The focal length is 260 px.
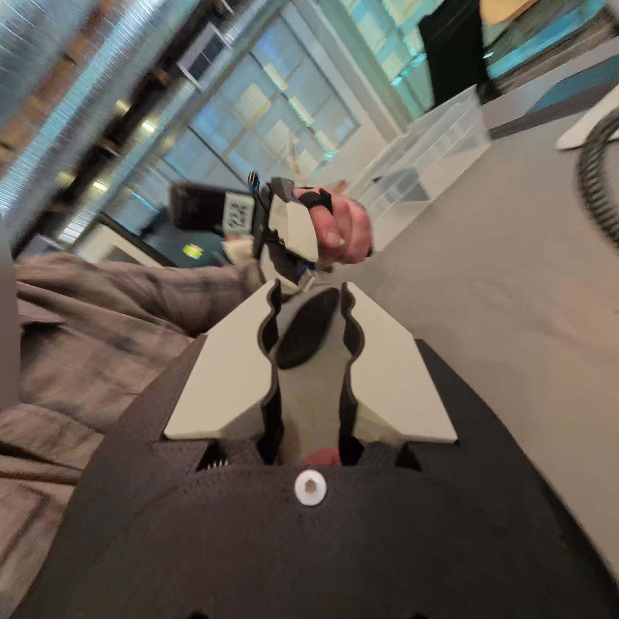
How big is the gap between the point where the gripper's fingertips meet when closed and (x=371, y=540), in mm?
122

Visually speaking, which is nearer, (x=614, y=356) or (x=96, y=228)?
(x=614, y=356)

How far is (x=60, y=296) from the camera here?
313 mm

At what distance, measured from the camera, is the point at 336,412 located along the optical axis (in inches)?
11.76

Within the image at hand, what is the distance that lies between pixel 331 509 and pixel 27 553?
23.4 cm

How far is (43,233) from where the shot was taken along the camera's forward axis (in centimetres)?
399.7

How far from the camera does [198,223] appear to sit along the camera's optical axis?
250 millimetres

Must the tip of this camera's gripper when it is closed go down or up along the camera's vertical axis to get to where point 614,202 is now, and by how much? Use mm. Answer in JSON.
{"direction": "up", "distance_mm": 77}

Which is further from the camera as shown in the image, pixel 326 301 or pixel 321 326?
pixel 326 301

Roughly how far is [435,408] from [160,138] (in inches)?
206.09

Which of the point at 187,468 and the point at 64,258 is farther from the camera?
the point at 64,258

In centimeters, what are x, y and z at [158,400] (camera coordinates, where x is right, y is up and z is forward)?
(-4.1, -2.5, 7.0)

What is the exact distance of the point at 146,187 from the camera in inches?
174.06

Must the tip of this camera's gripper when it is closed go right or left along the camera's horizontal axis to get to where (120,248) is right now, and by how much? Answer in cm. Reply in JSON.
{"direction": "left", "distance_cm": 47.6}

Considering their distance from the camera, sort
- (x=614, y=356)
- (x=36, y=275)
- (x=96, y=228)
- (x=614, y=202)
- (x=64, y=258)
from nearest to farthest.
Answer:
(x=614, y=356), (x=614, y=202), (x=36, y=275), (x=64, y=258), (x=96, y=228)

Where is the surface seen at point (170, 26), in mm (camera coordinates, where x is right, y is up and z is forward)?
(-1363, 2769, 2545)

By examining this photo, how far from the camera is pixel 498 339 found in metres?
0.217

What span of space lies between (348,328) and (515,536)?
0.236ft

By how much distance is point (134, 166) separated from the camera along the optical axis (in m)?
3.957

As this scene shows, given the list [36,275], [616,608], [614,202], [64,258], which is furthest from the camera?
[64,258]

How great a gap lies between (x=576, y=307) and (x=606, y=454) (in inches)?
4.09

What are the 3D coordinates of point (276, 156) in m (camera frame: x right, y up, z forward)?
(-0.600, 2.798, 4.760)

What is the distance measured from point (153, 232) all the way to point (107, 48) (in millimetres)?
1796

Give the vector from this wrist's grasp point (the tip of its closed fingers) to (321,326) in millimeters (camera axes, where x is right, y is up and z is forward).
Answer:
(21, -44, 289)

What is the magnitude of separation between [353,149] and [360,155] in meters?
0.170

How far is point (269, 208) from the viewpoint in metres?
0.236

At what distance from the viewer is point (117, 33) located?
7.543ft
